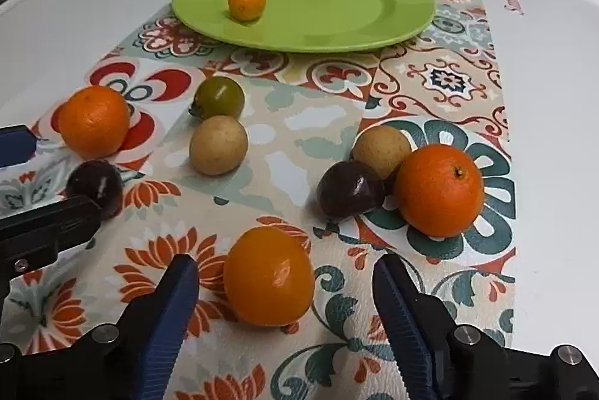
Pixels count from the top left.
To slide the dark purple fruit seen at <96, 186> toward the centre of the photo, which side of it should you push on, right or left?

left

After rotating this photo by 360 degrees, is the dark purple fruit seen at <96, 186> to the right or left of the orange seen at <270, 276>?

left

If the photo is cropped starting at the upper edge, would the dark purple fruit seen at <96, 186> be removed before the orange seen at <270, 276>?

yes

